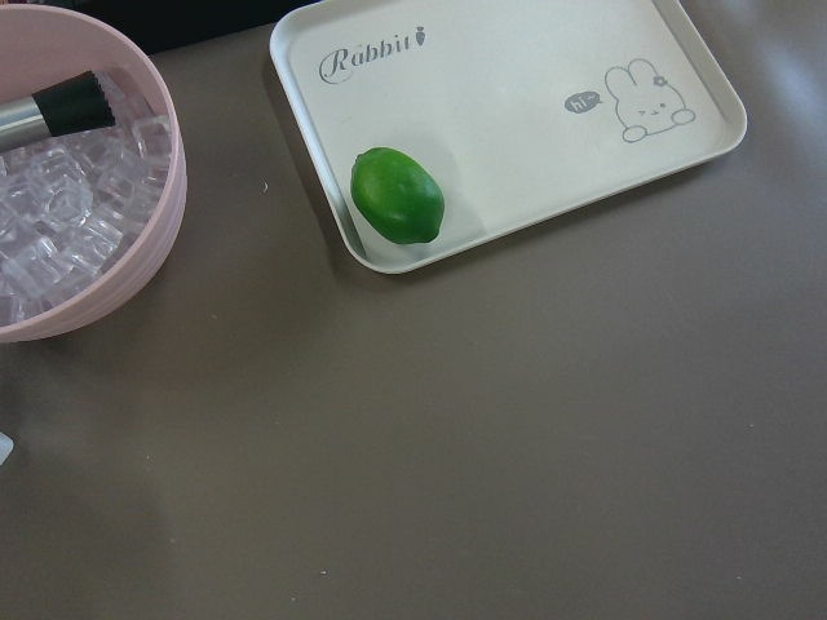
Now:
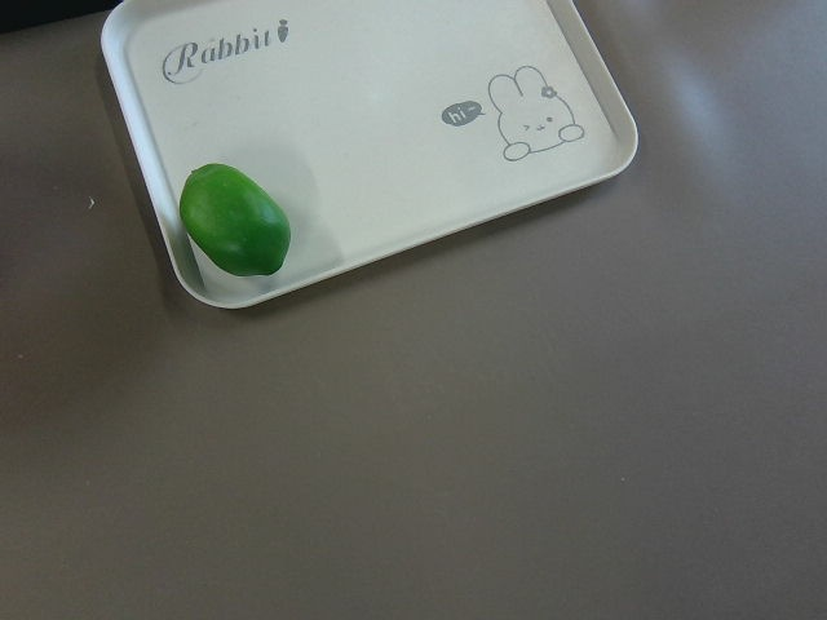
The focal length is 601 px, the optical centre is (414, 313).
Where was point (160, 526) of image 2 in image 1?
[340, 461]
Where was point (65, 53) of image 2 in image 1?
[235, 61]
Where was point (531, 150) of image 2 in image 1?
[648, 132]
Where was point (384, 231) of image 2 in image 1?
[520, 206]
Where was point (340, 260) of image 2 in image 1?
[483, 231]
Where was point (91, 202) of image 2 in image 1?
[265, 186]
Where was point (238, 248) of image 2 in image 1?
[404, 218]
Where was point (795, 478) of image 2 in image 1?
out of view
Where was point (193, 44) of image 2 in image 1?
[344, 50]
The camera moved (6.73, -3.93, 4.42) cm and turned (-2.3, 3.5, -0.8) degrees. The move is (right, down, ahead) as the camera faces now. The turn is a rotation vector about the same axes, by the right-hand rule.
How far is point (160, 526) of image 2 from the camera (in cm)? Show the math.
Same point in image 1: (340, 461)
Lens distortion: small
With the camera's turn undone = (340, 461) rotated by (2.3, -3.5, 0.8) degrees = (301, 436)
Shift in x = 301 − 160 = 141 px
Pixels from centre = 301 − 414 = -113 px
Depth = (focal length × move right − pixels from centre × move ahead) ÷ shift = (601 × 6.73 − (-113) × 4.42) ÷ 141 = (4044.73 − (-499.46)) ÷ 141 = 4544.19 ÷ 141 = 32.2 cm
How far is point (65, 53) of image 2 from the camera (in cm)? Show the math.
Same point in image 1: (235, 61)
Lens distortion: small
With the camera's turn undone = (235, 61) rotated by (2.3, -3.5, 0.8) degrees = (194, 24)
Shift in x = 194 − 65 = 129 px
Pixels from centre = 194 − 414 = -220 px
Depth = (focal length × move right − pixels from centre × move ahead) ÷ shift = (601 × 6.73 − (-220) × 4.42) ÷ 129 = (4044.73 − (-972.4)) ÷ 129 = 5017.13 ÷ 129 = 38.9 cm
